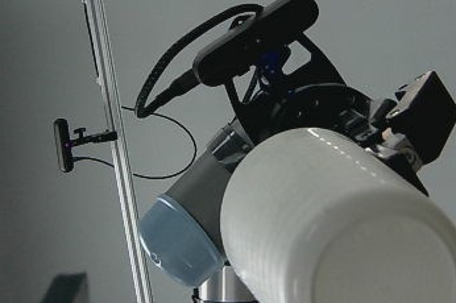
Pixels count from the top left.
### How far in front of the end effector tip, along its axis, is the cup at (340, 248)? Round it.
About 0.06 m along the axis.

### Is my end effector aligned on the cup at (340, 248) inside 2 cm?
no

